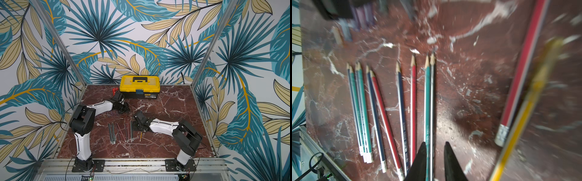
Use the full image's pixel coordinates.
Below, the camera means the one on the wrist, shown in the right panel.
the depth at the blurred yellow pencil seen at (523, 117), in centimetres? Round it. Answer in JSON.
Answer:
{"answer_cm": 9}
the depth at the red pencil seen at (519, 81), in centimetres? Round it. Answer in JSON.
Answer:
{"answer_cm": 9}
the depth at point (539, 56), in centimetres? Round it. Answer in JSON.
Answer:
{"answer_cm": 9}
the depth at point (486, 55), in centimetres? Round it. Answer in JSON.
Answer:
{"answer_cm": 10}
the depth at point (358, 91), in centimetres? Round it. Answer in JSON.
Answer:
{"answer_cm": 20}
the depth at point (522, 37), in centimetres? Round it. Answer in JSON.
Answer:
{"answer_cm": 9}
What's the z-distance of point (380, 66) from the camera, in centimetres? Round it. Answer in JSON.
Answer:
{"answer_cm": 17}
